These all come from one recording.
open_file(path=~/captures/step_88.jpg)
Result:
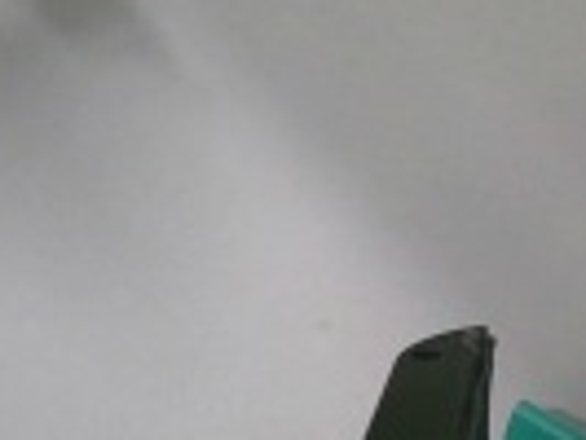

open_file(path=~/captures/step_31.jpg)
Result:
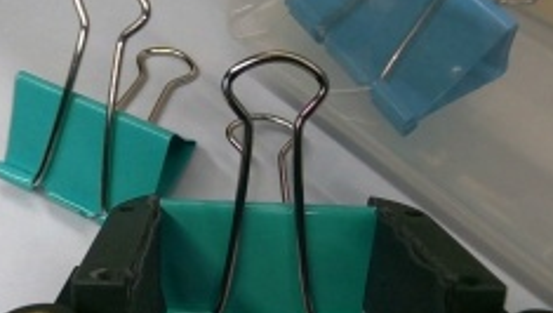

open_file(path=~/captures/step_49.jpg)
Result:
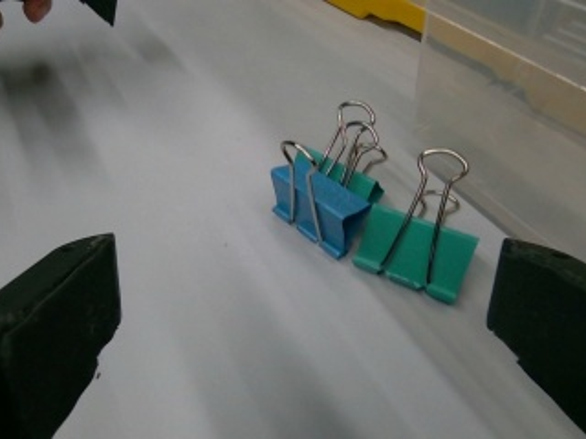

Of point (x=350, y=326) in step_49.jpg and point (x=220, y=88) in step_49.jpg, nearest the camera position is point (x=350, y=326) in step_49.jpg.
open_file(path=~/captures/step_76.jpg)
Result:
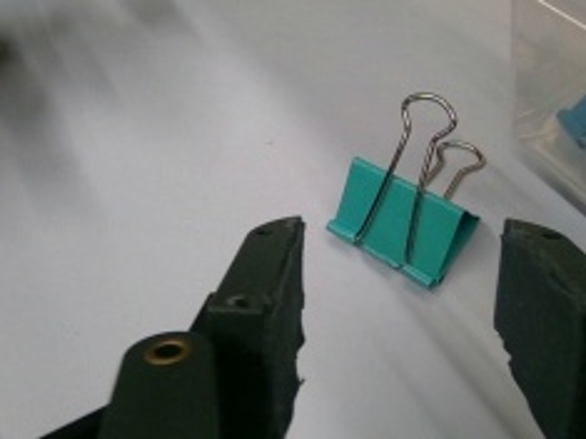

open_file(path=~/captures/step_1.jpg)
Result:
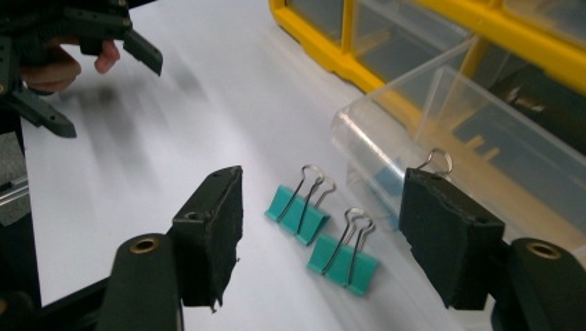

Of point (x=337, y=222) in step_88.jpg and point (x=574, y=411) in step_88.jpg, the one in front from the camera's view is point (x=574, y=411) in step_88.jpg.
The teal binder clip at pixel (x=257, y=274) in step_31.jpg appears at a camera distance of 8.7 centimetres.
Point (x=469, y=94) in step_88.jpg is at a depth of 20.4 centimetres.
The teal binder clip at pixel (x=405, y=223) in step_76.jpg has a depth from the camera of 16.6 centimetres.
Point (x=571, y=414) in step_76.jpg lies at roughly 6.9 centimetres from the camera.
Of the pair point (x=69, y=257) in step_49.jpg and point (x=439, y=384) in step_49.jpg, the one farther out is point (x=439, y=384) in step_49.jpg.
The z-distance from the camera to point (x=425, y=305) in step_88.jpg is 17.3 centimetres.
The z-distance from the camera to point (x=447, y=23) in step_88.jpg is 22.1 centimetres.
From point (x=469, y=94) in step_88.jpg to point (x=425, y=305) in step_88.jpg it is 5.4 centimetres.
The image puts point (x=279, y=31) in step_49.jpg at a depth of 29.9 centimetres.
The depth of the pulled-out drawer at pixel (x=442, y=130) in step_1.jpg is 20.5 centimetres.
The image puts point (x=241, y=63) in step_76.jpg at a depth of 25.6 centimetres.
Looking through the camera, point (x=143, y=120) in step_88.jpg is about 23.0 centimetres away.
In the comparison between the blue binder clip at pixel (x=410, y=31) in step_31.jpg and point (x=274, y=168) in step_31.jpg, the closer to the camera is the blue binder clip at pixel (x=410, y=31) in step_31.jpg.
